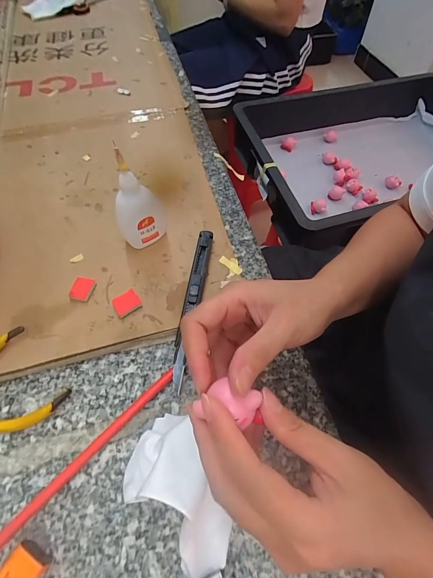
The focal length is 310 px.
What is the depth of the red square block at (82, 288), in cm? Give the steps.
Edge pixels: (87, 277), (76, 301)
Real size across the view ≈ 2.4 cm
Size in pixels = √((87 − 76)² + (301 − 277)²) = 26 px
Depth = focal length × real size / size in pixels = 310 × 2.4 / 26 = 28.6 cm
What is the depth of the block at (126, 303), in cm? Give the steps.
Edge pixels: (114, 310), (139, 296)
Real size across the view ≈ 2.6 cm
Size in pixels = √((139 − 114)² + (310 − 296)²) = 29 px
Depth = focal length × real size / size in pixels = 310 × 2.6 / 29 = 27.8 cm
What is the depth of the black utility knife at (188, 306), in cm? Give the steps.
Edge pixels: (210, 231), (173, 388)
Real size across the view ≈ 15.0 cm
Size in pixels = √((210 − 173)² + (388 − 231)²) = 161 px
Depth = focal length × real size / size in pixels = 310 × 15.0 / 161 = 28.9 cm
